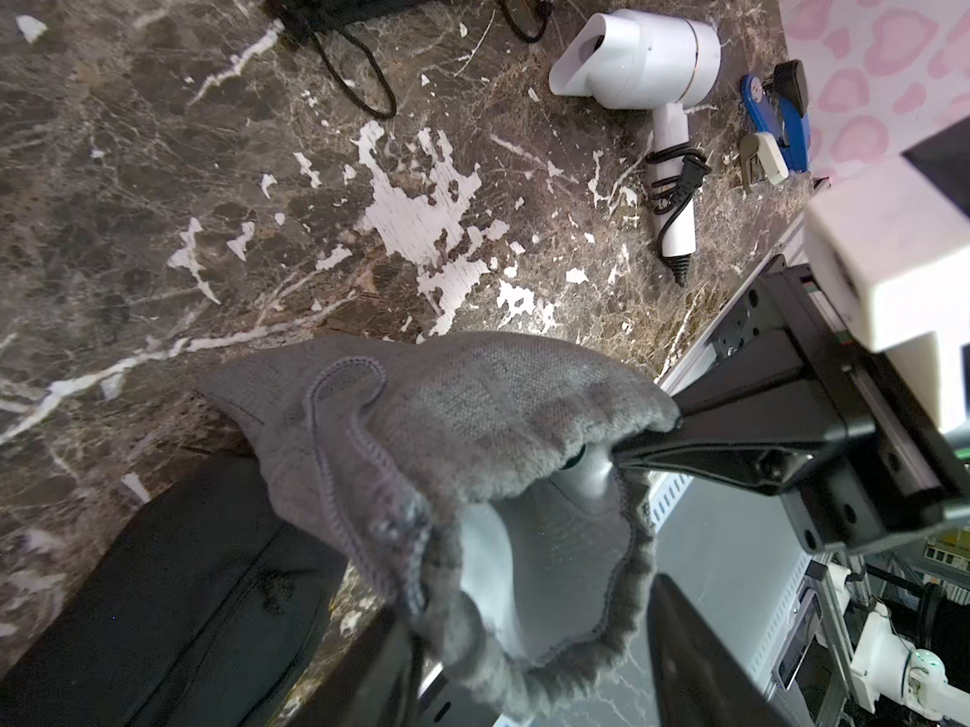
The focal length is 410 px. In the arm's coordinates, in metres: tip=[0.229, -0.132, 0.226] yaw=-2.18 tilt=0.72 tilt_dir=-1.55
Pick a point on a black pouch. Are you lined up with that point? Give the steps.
Black pouch: at (183, 640)
Where the gripper would land if lowered straight down: (346, 424)
Offset right in the picture ≈ -0.079 m
Offset up in the picture ≈ -0.056 m
Picture right, in the arm's axes = (cos(yaw), sin(yaw)) = (cos(-2.18), sin(-2.18)) = (-0.572, -0.820)
Picture up, in the arm's axes = (-sin(yaw), cos(yaw)) = (0.820, -0.572)
Move = offset right * picture right + offset up * picture up = -0.079 * (-0.572, -0.820) + (-0.056) * (0.820, -0.572) = (-0.001, 0.097) m
New position = tip + move = (0.229, -0.132) + (-0.001, 0.097) = (0.228, -0.035) m
Length of the move = sqrt((-0.001)^2 + 0.097^2) = 0.097 m
Lined up (within 0.02 m)? 0.097 >= 0.02, so no
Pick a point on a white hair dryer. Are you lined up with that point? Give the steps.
White hair dryer: at (640, 59)
Where the gripper would land if lowered straight down: (346, 424)
Offset right in the picture ≈ 0.211 m
Offset up in the picture ≈ 0.258 m
Picture right, in the arm's axes = (cos(yaw), sin(yaw)) = (cos(-2.18), sin(-2.18)) = (-0.572, -0.820)
Picture up, in the arm's axes = (-sin(yaw), cos(yaw)) = (0.820, -0.572)
Move = offset right * picture right + offset up * picture up = 0.211 * (-0.572, -0.820) + 0.258 * (0.820, -0.572) = (0.091, -0.321) m
New position = tip + move = (0.229, -0.132) + (0.091, -0.321) = (0.320, -0.453) m
Length of the move = sqrt(0.091^2 + (-0.321)^2) = 0.334 m
Lined up (within 0.02 m)? 0.334 >= 0.02, so no
